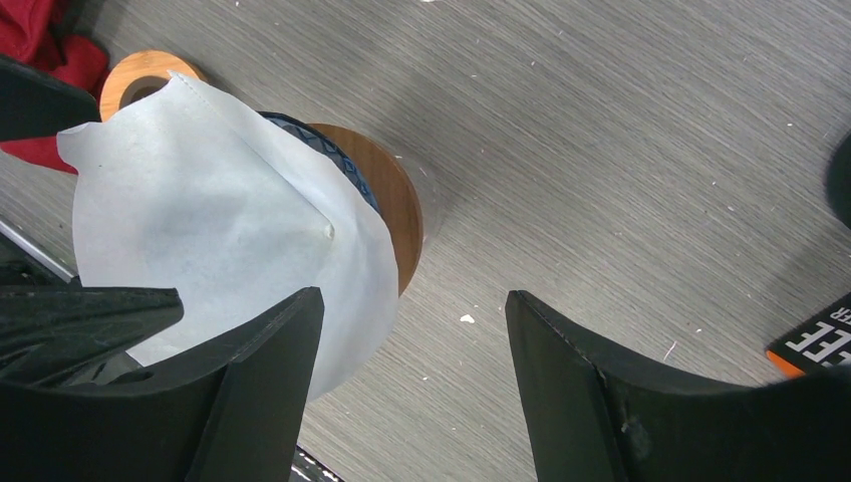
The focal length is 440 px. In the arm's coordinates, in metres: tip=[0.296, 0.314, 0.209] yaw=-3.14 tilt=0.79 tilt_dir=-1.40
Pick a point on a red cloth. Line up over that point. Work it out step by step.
Red cloth: at (69, 57)
Spot straight below the gripper: (456, 245)
Gap right in the picture ≈ -0.306 m
Gap up in the picture ≈ 0.149 m
Picture right, in the arm's axes = (cos(yaw), sin(yaw)) = (cos(-3.14), sin(-3.14)) = (-1.000, -0.002)
Picture up, in the arm's axes = (-sin(yaw), cos(yaw)) = (0.002, -1.000)
Move = gap right * picture right + gap up * picture up = -0.306 * (-1.000, -0.002) + 0.149 * (0.002, -1.000) = (0.306, -0.148) m
New position = tip + move = (0.296, 0.314) + (0.306, -0.148) = (0.602, 0.166) m
Distance to move = sqrt(0.306^2 + (-0.148)^2) = 0.340 m
Lined up before the move (within 0.02 m)? 0.340 >= 0.02, so no
